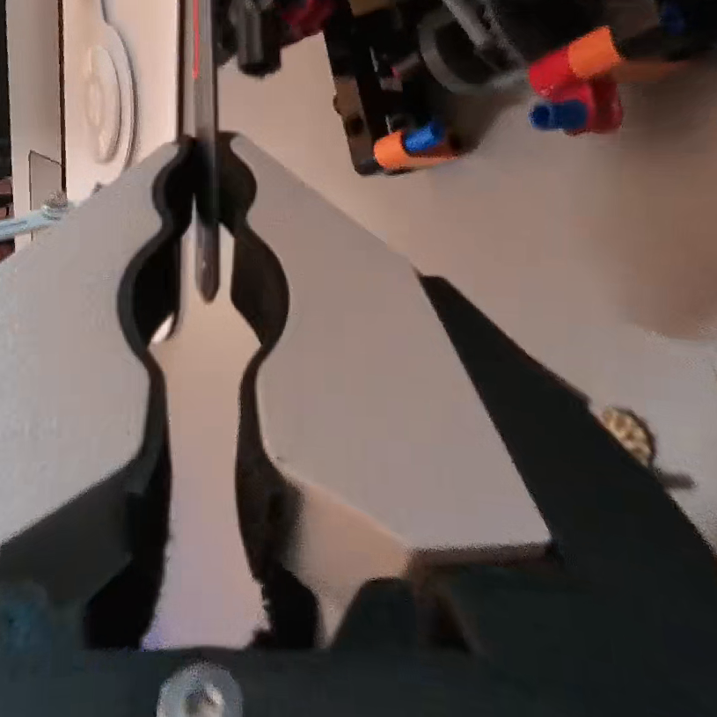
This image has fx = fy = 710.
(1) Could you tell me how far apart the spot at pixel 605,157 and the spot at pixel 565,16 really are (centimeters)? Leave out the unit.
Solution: 3.1
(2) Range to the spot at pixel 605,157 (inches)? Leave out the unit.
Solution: 5.9
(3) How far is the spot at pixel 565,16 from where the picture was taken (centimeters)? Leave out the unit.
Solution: 13.1
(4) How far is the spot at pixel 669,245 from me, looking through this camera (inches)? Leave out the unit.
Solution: 5.8
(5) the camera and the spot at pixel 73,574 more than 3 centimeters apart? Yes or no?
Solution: Yes
